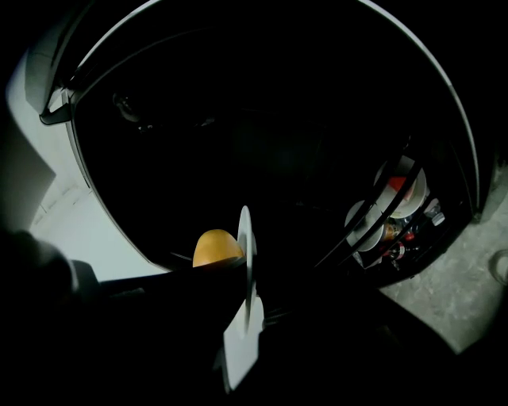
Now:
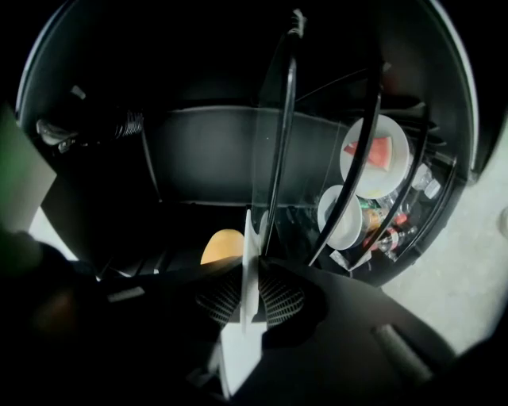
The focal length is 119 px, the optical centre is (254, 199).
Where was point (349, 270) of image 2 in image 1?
[364, 268]
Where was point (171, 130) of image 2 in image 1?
[234, 126]
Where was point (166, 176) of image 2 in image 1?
[219, 166]
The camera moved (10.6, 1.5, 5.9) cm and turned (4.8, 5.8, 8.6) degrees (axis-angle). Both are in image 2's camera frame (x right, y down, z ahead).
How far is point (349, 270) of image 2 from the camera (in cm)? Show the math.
Match in image 1: (364, 268)
Lens distortion: too large to triangulate
Estimated depth ~ 19.3 cm
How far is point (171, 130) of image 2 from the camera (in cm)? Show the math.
Match in image 1: (234, 126)
Lens distortion: too large to triangulate
Estimated depth ~ 26.0 cm
